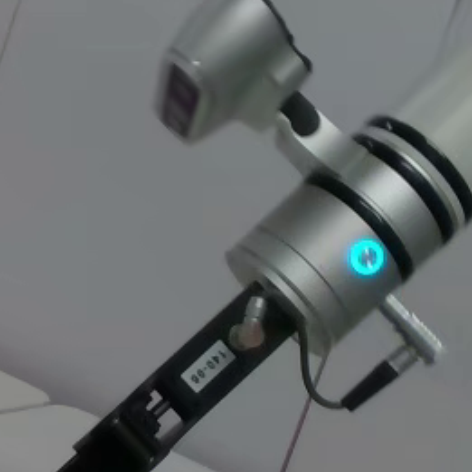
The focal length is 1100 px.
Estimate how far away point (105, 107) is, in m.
0.974
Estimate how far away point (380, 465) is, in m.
0.868
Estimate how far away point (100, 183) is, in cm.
97.4
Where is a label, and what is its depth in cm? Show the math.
Pixel: (208, 366)
Endpoints: (188, 386), (227, 347)
Size in the image = √((227 − 188)² + (386 − 347)²) = 55 px
Real size ≈ 2.5 cm
Distance = focal length × real size ÷ size in the image = 1100 × 2.5 ÷ 55 = 50.0 cm
